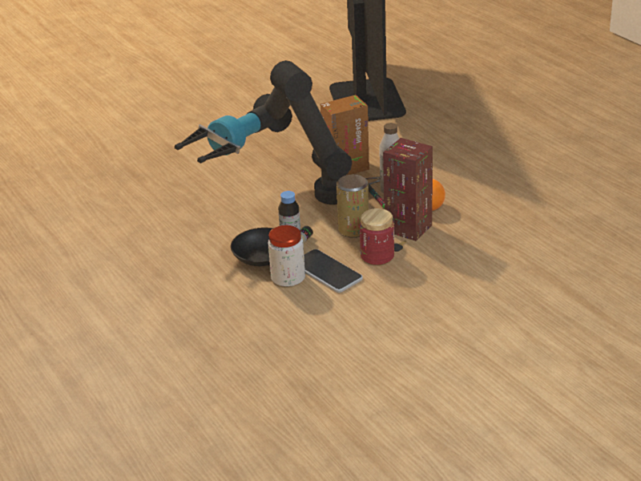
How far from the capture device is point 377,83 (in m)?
2.80

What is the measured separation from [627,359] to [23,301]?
118.1 cm

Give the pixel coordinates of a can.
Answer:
(351,204)

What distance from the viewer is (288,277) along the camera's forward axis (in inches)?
92.29

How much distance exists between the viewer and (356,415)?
203.7 centimetres

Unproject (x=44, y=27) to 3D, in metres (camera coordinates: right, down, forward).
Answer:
(-0.829, -0.639, 3.529)

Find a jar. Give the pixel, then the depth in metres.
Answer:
(376, 236), 2.367 metres

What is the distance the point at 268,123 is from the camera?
2.58 metres

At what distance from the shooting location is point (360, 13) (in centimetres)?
286.4

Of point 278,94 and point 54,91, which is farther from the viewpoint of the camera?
point 54,91

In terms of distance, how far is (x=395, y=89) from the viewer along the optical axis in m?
3.06

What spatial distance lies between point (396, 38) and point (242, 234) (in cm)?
110.0

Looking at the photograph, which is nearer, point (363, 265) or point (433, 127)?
point (363, 265)

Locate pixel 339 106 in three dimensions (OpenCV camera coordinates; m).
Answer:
(0.042, -0.303, 2.648)

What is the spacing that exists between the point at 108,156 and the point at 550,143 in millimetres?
1062

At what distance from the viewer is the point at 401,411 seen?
6.692ft

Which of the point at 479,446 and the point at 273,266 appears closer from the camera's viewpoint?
the point at 479,446

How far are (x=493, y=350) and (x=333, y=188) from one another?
0.61m

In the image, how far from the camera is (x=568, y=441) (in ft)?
6.43
